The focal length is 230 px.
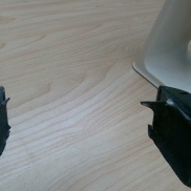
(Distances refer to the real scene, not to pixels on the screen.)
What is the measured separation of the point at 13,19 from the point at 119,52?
17.5 centimetres

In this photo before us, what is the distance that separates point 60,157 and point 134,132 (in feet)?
0.284

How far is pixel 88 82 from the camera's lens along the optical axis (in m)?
0.286

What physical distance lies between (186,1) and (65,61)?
0.519 ft

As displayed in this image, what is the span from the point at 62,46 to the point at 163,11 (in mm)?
137

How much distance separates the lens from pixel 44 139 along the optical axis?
0.208 metres

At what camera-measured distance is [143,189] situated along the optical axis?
0.198 m

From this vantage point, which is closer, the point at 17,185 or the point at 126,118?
the point at 17,185

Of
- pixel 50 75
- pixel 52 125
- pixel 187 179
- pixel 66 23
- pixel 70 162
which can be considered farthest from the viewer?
pixel 66 23

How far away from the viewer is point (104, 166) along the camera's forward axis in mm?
204

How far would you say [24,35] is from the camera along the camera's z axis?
32.9 centimetres

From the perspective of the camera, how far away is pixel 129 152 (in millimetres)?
223

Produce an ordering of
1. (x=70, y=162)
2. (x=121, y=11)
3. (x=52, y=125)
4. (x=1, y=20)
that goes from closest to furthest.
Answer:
(x=70, y=162), (x=52, y=125), (x=1, y=20), (x=121, y=11)

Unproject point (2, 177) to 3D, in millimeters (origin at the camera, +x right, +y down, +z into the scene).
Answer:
(-74, 66, 171)

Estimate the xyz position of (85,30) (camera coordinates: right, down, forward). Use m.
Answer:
(-0.018, -0.107, 0.382)

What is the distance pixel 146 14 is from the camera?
1.613 ft

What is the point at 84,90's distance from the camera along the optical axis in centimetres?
27.2

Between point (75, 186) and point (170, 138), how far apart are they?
111 mm

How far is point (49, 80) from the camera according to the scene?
10.63 inches

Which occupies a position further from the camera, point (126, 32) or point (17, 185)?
point (126, 32)

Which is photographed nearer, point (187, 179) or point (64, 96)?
point (187, 179)

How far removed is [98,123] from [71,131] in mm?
31

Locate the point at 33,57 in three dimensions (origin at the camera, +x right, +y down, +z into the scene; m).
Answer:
(-0.083, -0.050, 0.295)
